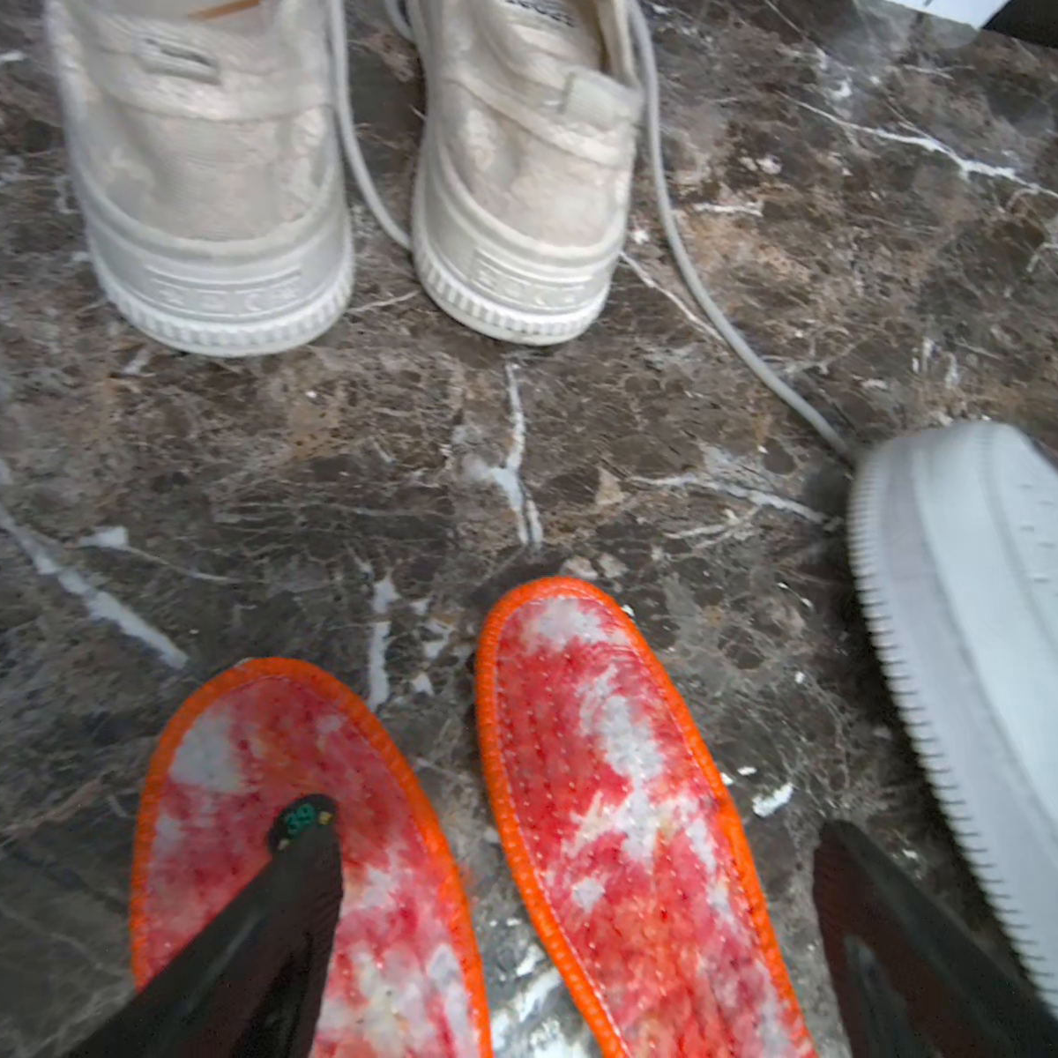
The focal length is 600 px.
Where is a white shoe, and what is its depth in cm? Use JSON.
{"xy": [532, 90], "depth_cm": 17.1}
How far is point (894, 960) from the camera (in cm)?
7.3
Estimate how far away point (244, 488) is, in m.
0.190
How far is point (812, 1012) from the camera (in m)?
0.194
